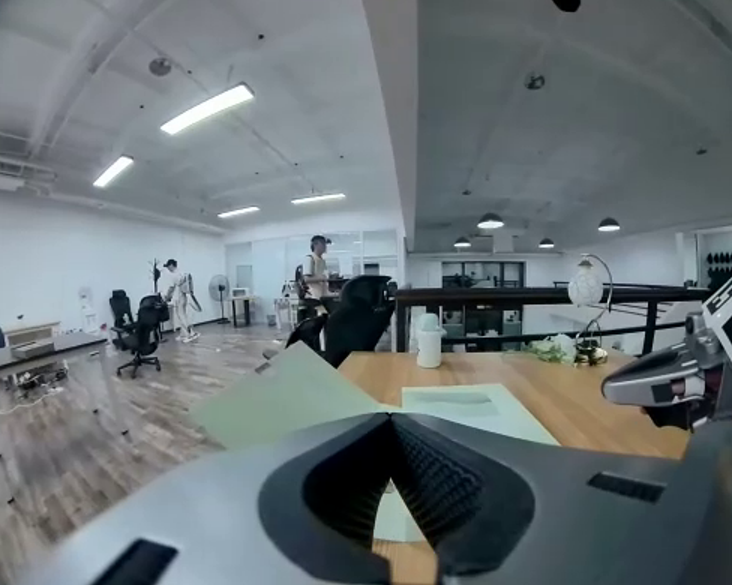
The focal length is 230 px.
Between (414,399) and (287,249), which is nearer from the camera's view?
(414,399)

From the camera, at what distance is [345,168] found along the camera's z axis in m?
4.910

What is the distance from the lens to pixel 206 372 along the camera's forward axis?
2.583 meters

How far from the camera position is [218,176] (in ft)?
14.484

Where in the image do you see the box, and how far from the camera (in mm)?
(476, 408), 429 mm

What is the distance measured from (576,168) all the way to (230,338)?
26.555 feet

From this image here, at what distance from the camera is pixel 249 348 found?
3.723 meters

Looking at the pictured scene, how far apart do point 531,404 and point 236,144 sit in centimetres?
518.7

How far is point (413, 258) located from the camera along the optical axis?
690.8 centimetres

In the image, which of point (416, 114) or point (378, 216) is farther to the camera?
point (378, 216)

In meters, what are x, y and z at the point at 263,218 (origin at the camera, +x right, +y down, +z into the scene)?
(-2.729, -1.957, 5.678)

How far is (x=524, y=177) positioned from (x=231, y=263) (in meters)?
7.311

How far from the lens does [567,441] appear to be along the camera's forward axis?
27.5 cm

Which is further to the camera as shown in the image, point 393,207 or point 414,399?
point 393,207

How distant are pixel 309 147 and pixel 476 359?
4828mm

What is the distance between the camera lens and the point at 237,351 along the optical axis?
3528 millimetres

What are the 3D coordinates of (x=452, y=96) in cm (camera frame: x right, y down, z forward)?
(109.4, -271.3, 240.6)

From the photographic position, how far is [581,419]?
0.319 meters
